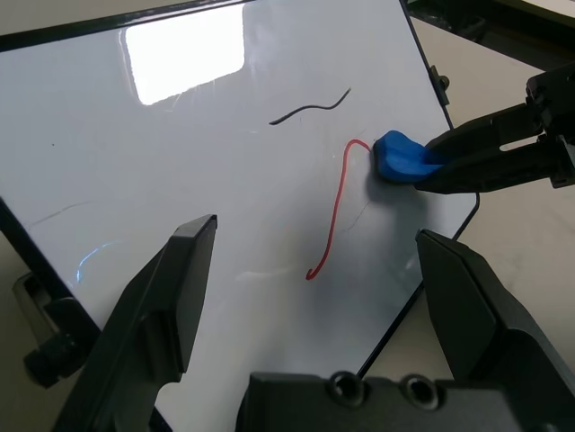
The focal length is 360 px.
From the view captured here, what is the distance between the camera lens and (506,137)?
0.696 ft

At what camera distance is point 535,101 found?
19.4 cm

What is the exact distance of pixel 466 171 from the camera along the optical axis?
0.678 ft

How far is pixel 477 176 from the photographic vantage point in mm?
204

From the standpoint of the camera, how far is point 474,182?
0.674 ft

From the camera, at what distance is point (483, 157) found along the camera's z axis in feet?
0.665

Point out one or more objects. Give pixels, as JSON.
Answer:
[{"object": "eraser", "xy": [402, 157]}, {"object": "short black squiggle", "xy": [287, 115]}]

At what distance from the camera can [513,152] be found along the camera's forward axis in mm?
194

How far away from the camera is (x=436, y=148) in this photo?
0.227m
